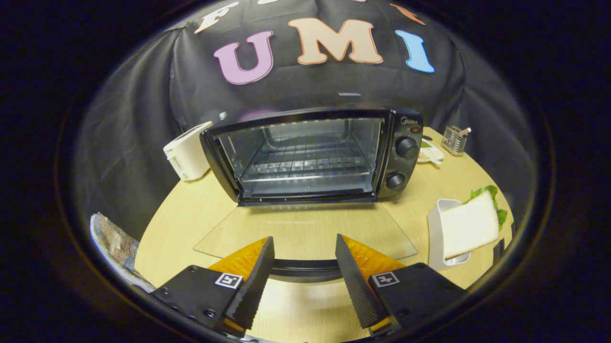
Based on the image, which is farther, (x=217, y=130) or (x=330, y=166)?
(x=330, y=166)

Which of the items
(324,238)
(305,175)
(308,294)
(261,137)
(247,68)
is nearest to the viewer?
(308,294)

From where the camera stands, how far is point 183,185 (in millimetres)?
429

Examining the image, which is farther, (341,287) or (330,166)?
(330,166)

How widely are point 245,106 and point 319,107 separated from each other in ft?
1.820

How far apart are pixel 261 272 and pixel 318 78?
66.0cm

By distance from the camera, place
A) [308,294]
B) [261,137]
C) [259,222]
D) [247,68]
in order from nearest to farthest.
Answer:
[308,294] → [259,222] → [261,137] → [247,68]

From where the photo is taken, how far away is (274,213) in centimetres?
29.6

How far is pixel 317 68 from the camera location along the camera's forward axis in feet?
1.495

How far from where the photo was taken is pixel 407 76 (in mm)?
419

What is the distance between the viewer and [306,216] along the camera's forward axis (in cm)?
27.9

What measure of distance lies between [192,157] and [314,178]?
14.90 inches

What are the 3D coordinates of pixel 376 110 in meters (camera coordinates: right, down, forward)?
(0.086, -0.099, 0.169)

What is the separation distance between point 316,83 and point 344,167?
443 mm

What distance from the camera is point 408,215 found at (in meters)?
0.242

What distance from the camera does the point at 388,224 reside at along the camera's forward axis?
236 mm

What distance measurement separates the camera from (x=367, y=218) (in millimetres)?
256

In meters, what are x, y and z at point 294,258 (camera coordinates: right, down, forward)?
(-0.022, 0.141, 0.209)

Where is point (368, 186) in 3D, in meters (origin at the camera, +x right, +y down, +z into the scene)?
(0.107, 0.017, 0.269)

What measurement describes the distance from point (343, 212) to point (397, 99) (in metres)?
0.608

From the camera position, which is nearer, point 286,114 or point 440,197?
point 286,114

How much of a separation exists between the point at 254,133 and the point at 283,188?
0.561ft

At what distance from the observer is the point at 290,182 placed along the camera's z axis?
0.310 m
